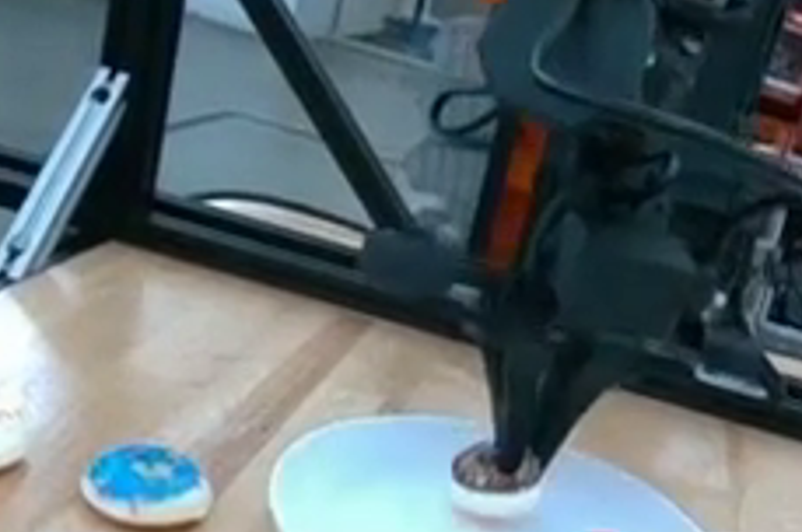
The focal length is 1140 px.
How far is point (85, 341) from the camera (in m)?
0.571
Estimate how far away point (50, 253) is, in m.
0.664
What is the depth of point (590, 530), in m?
0.512
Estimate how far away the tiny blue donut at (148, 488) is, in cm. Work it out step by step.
True span ≈ 4.7 cm
Edges: (82, 486), (208, 486)
Apparent span = 208 - 82 = 126 px
Depth = focal length · true span / apparent span = 1140 · 4.7 / 126 = 42.5 cm
